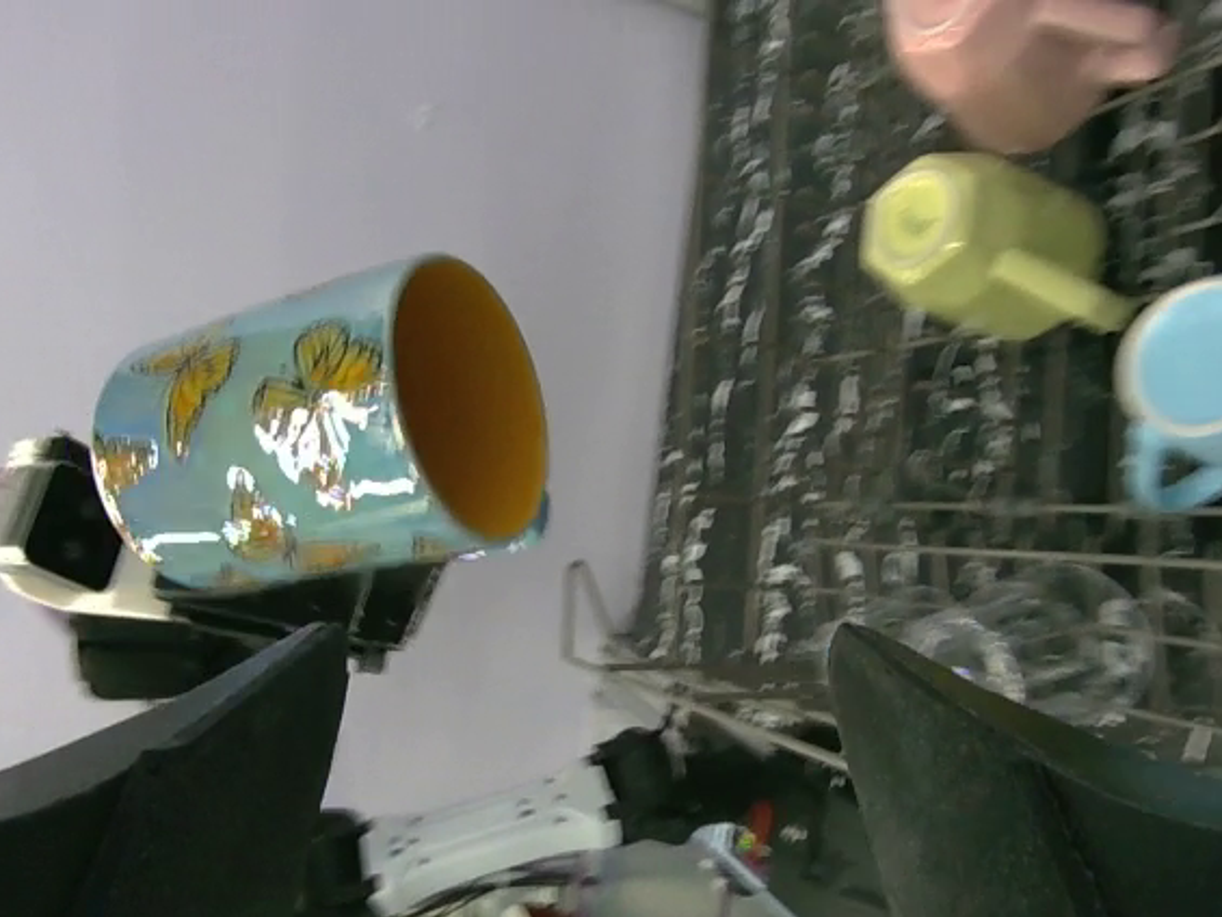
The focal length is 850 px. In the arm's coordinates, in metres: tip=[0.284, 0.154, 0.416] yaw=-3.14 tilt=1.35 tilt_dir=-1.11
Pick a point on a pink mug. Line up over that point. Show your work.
Pink mug: pixel (1011, 52)
Where the gripper would land: right of the picture
Offset right in the picture: about -0.091 m
Offset up in the picture: about 0.293 m
Picture right, in the arm's axes = (cos(yaw), sin(yaw)) = (cos(-3.14), sin(-3.14)) = (-1.000, -0.002)
Picture up, in the arm's axes = (-sin(yaw), cos(yaw)) = (0.002, -1.000)
Move = offset right * picture right + offset up * picture up = -0.091 * (-1.000, -0.002) + 0.293 * (0.002, -1.000) = (0.092, -0.293) m
Goal = tip + move = (0.284, 0.154) + (0.092, -0.293) = (0.376, -0.139) m
Distance to move = sqrt(0.092^2 + (-0.293)^2) = 0.307 m
Lined up already (within 0.02 m)? 0.307 >= 0.02, so no
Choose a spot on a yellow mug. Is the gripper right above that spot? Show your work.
Yellow mug: pixel (980, 243)
Where the gripper would land: right of the picture
Offset right in the picture: about -0.112 m
Offset up in the picture: about 0.200 m
Picture right, in the arm's axes = (cos(yaw), sin(yaw)) = (cos(-3.14), sin(-3.14)) = (-1.000, -0.002)
Picture up, in the arm's axes = (-sin(yaw), cos(yaw)) = (0.002, -1.000)
Move = offset right * picture right + offset up * picture up = -0.112 * (-1.000, -0.002) + 0.200 * (0.002, -1.000) = (0.112, -0.200) m
Goal = tip + move = (0.284, 0.154) + (0.112, -0.200) = (0.396, -0.046) m
Distance to move = sqrt(0.112^2 + (-0.200)^2) = 0.229 m
Lined up (within 0.02 m)? 0.229 >= 0.02, so no
